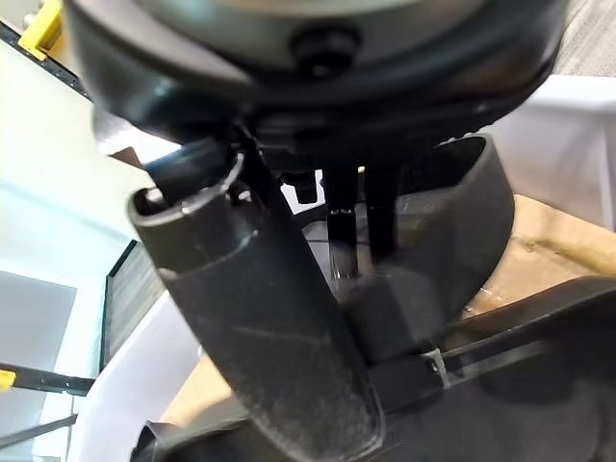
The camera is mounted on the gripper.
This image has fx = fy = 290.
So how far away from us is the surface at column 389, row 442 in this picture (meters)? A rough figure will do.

approx. 0.13 m

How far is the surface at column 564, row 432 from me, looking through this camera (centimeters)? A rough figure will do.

approx. 12 cm

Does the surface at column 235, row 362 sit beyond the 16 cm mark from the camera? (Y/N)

N

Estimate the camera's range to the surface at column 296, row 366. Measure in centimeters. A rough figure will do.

approx. 7 cm

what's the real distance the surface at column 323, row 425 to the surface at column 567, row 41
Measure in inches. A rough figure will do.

approx. 40 in

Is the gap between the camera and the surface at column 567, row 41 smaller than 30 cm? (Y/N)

N

